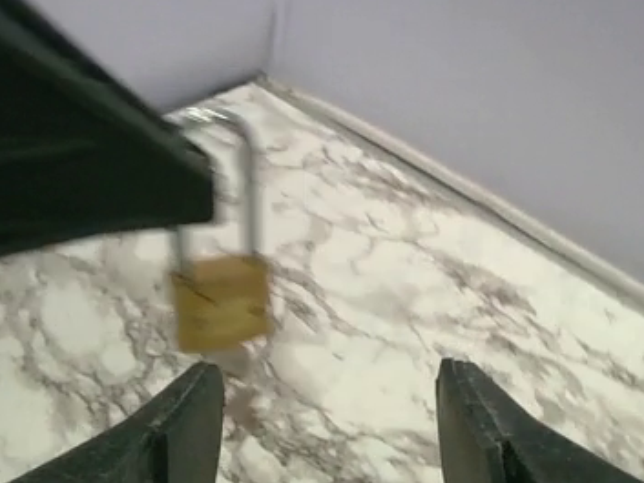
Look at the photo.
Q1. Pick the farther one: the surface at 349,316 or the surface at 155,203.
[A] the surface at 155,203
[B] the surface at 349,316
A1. [B]

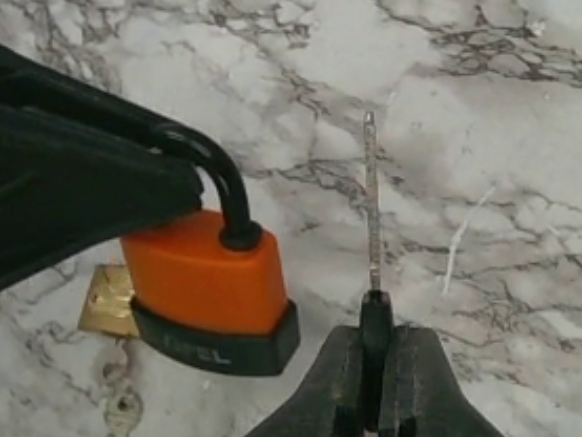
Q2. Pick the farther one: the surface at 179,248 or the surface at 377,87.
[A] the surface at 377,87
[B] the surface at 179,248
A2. [A]

